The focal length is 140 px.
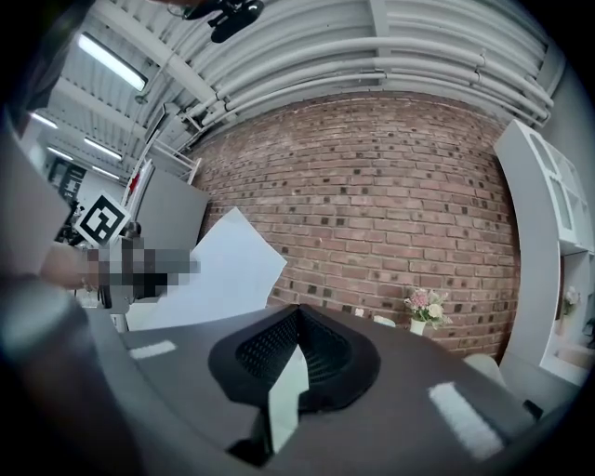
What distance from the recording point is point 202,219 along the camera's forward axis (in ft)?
3.35

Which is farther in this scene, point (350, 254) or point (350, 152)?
point (350, 152)

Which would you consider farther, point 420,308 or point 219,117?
point 219,117

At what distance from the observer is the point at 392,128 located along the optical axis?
25.13 inches

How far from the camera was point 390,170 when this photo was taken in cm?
61.1

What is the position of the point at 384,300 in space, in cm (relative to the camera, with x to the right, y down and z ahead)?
(36.7, 27.8, 51.6)

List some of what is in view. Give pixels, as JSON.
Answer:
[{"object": "sheet", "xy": [214, 273]}]

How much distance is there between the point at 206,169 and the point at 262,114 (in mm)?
858

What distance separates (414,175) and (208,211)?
1494 millimetres

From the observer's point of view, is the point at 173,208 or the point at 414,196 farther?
the point at 173,208

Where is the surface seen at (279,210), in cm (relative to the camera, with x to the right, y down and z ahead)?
(-11.4, -15.0, 81.5)

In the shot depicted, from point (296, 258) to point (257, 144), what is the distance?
1033mm

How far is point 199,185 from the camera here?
1.32 metres

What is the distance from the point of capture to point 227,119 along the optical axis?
147.3 centimetres

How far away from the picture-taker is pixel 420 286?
1.530 ft

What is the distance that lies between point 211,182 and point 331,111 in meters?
1.25

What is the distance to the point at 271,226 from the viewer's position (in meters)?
0.81

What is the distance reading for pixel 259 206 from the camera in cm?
88.2
